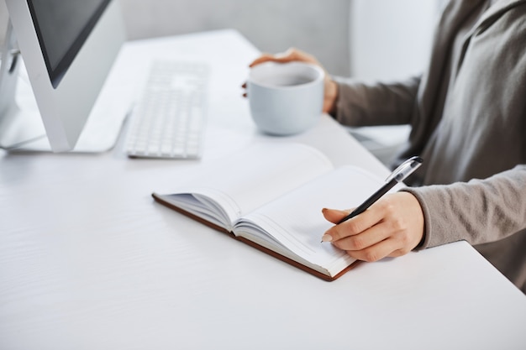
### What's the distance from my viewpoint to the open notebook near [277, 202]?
Around 101.5 centimeters.

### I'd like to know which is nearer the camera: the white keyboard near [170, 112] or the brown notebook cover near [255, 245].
The brown notebook cover is in front.

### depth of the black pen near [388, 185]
It's about 92.6 centimeters away.

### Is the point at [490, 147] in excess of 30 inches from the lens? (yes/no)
yes

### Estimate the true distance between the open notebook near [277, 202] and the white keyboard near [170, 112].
Approximately 32.6 centimeters.

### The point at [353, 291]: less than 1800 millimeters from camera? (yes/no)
yes

